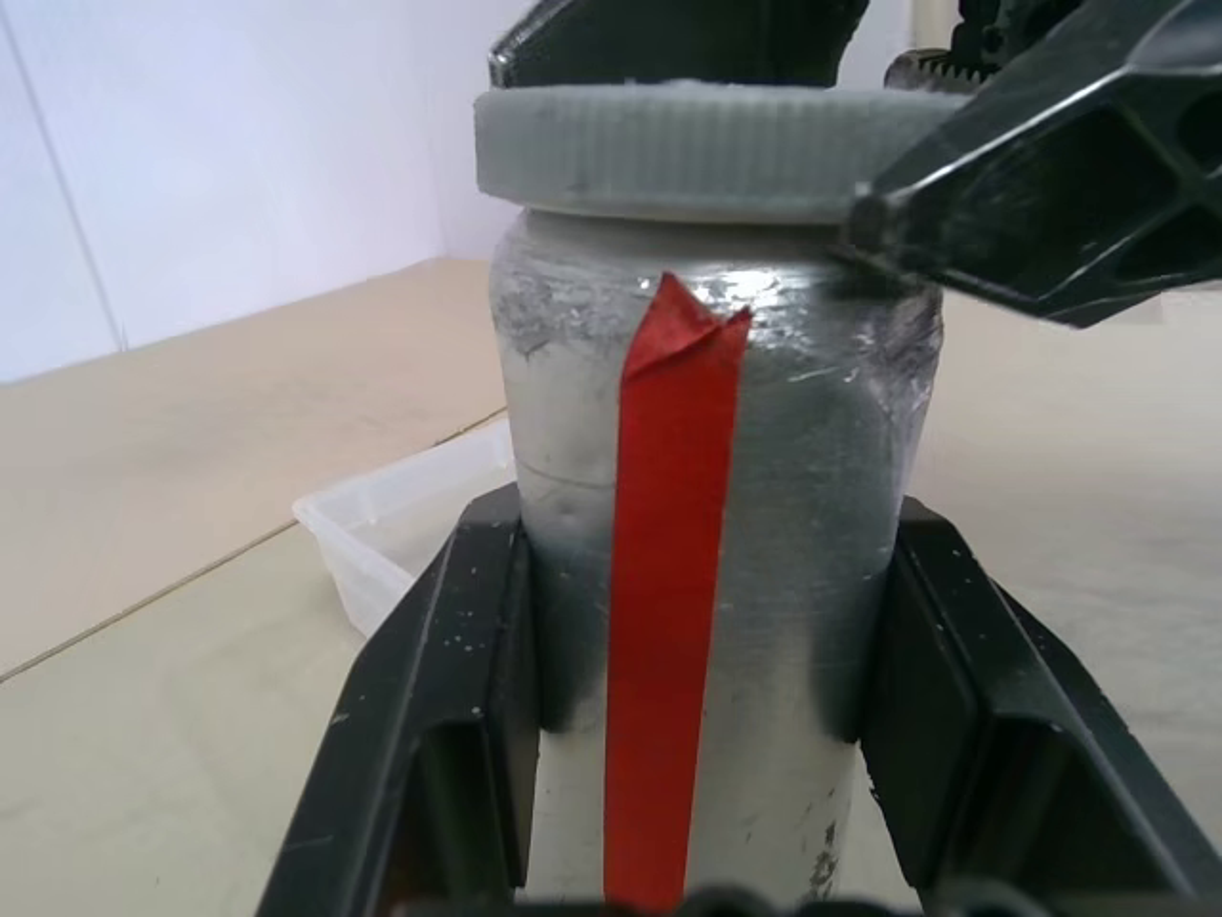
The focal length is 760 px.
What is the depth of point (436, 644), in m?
0.07
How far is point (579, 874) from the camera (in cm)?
9.0
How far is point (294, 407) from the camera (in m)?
0.46
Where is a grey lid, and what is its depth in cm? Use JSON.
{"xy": [673, 151], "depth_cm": 5.7}
